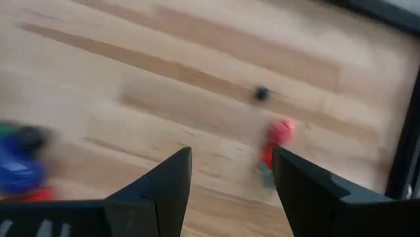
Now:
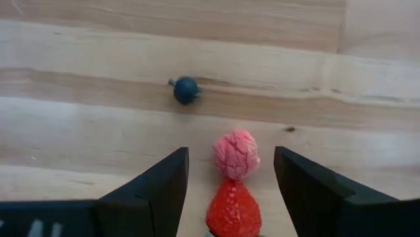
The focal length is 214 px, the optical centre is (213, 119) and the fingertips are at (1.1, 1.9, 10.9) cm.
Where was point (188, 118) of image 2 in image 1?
[257, 108]
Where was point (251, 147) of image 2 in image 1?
[291, 130]
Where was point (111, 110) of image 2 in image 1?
[218, 95]
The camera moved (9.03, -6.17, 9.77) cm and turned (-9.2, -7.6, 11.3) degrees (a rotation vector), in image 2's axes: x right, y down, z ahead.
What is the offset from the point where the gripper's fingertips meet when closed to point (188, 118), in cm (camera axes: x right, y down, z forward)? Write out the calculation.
Match in image 1: (257, 108)
Lens distortion: small
Corrected for the turn = (257, 108) rotated by (9.2, 7.6, -11.3) degrees = (282, 60)
Disparity in x = 282 - 188 = 94 px
Pixels from centre = 282 - 213 = 69 px
Depth = (focal length * move right - pixels from centre * move ahead) / disparity = (214 * 9.03 - 69 * 9.77) / 94 = (1932.42 - 674.13) / 94 = 1258.29 / 94 = 13.4 cm
Right of the camera = (x - centre x) * depth / focal length = (188 - 213) * 13.4 / 214 = -1.6 cm
Down from the camera = (y - centre y) * depth / focal length = (118 - 119) * 13.4 / 214 = -0.1 cm
Offset = (right, down, depth) - fingertips = (-1.6, -0.1, 13.4) - (1.1, 1.9, 10.9) = (-2.7, -2.0, 2.5) cm
Is that point where the fingertips would close? no
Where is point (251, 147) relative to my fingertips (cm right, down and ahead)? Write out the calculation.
Match in image 1: (291, 130)
Lens distortion: small
Corrected for the turn = (291, 130) rotated by (9.2, 7.6, -11.3) degrees = (323, 76)
Disparity in x = 323 - 251 = 72 px
Pixels from centre = 323 - 213 = 110 px
Depth = (focal length * move right - pixels from centre * move ahead) / disparity = (214 * 9.03 - 110 * 9.77) / 72 = (1932.42 - 1074.7) / 72 = 857.72 / 72 = 11.9 cm
Right of the camera = (x - centre x) * depth / focal length = (251 - 213) * 11.9 / 214 = 2.1 cm
Down from the camera = (y - centre y) * depth / focal length = (147 - 119) * 11.9 / 214 = 1.6 cm
Offset = (right, down, depth) - fingertips = (2.1, 1.6, 11.9) - (1.1, 1.9, 10.9) = (1.0, -0.3, 1.0) cm
Is that point where the fingertips would close? maybe
